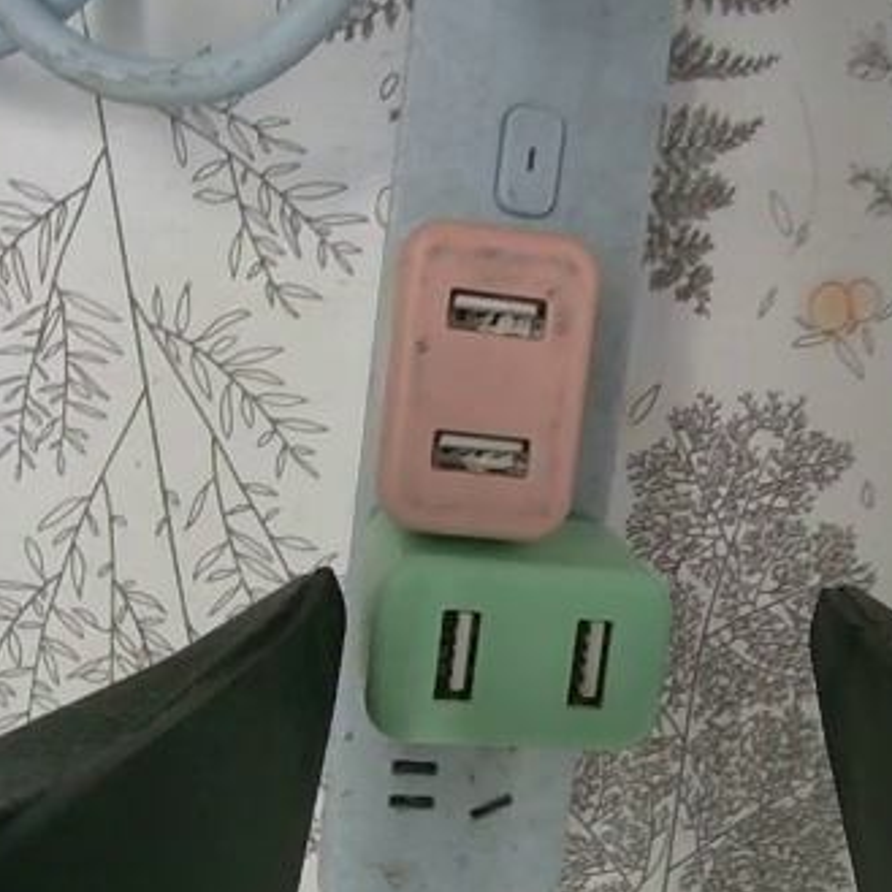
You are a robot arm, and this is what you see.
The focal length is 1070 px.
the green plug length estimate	41 millimeters
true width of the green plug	27 millimeters
